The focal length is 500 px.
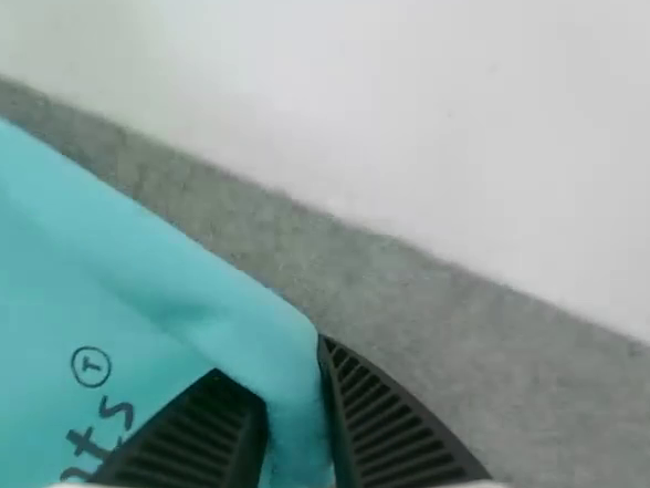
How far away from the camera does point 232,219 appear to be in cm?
34.2

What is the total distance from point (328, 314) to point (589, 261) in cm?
20.5

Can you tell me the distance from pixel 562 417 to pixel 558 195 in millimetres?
153

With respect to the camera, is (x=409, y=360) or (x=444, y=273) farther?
(x=444, y=273)

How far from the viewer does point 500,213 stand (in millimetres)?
364

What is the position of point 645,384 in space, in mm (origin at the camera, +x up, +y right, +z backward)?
(-109, 249, -381)

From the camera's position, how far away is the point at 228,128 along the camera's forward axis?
37.5 centimetres

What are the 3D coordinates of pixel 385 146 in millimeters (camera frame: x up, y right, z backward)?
(70, 43, -357)

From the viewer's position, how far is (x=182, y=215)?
332mm

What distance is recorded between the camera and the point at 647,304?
0.380 metres

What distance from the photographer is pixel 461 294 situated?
37.1cm

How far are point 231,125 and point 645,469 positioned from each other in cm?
37.9

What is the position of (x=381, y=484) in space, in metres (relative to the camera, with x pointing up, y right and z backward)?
(-0.040, 0.009, -0.082)

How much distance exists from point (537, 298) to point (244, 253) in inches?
9.21

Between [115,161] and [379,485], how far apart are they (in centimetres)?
31.5

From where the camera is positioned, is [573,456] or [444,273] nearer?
[573,456]

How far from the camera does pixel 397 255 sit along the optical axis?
1.226 feet

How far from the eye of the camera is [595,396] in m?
0.356

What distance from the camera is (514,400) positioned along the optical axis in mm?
330

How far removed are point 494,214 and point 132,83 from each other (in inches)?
11.14
